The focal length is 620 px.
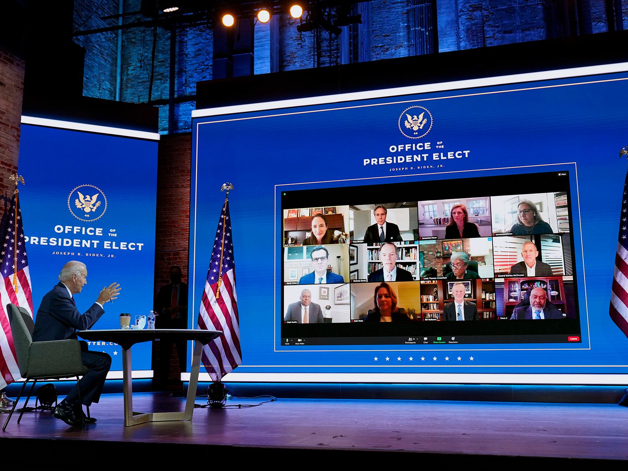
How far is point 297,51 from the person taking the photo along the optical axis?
35.9 ft

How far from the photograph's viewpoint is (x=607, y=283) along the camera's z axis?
627 centimetres

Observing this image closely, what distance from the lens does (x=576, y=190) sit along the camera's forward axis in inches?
255

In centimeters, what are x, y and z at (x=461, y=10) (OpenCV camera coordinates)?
(242, -370, 1015)

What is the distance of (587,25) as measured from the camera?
9.52 meters

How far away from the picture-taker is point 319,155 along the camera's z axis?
24.2 ft

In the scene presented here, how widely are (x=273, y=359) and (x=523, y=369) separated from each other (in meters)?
2.73

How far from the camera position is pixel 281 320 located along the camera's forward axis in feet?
23.4

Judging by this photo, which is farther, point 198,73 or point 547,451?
point 198,73

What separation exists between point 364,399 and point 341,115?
3.30 m

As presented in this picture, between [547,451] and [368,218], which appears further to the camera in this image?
[368,218]

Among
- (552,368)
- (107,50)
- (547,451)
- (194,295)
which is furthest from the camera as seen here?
(107,50)

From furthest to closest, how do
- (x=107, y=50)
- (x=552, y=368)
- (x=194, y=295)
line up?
(x=107, y=50) > (x=194, y=295) > (x=552, y=368)

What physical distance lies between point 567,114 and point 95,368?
5.33 meters

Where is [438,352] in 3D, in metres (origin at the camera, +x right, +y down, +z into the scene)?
(1.34, 1.26, 6.60)

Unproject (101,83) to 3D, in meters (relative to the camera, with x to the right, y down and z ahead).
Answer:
(-3.78, -2.70, 11.01)

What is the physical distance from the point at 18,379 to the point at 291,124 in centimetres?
420

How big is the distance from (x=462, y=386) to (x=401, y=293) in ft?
3.81

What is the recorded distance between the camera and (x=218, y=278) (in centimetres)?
678

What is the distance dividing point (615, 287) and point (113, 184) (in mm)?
5981

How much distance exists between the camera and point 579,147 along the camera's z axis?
6549 millimetres

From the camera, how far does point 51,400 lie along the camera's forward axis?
575 centimetres

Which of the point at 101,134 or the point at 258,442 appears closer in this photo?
the point at 258,442
